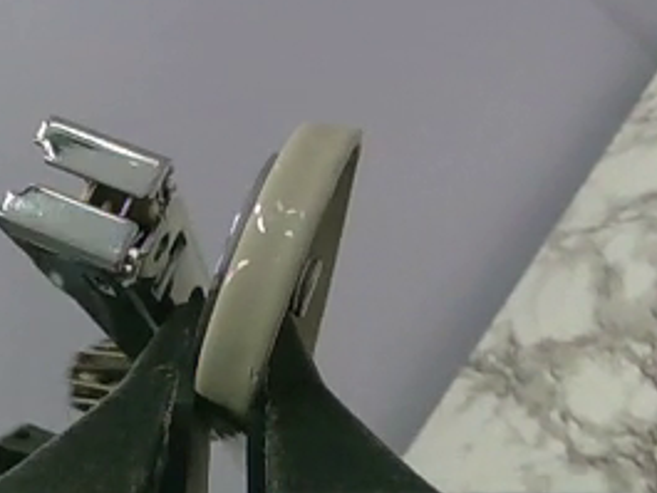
Operator: I want to know how far the spot at (591, 412) is from the camera.
A) 678 millimetres B) 435 millimetres
Robot: A) 678 millimetres
Operator: What's the distance from my viewpoint to the spot at (293, 196)?
A) 34 millimetres B) 197 millimetres C) 110 millimetres D) 61 millimetres
Robot: C) 110 millimetres
Operator: At what distance from the camera does the spot at (643, 120) appear?
A) 898 millimetres B) 486 millimetres
Robot: A) 898 millimetres
Operator: Camera distance of the spot at (616, 318)?
A) 727 millimetres B) 1366 millimetres
Robot: A) 727 millimetres
Operator: please estimate depth for the spot at (323, 82)
A) 871 millimetres B) 5693 millimetres C) 1629 millimetres D) 3045 millimetres
Robot: A) 871 millimetres
Operator: Say the depth of the spot at (556, 16).
A) 625 millimetres B) 944 millimetres
Robot: B) 944 millimetres
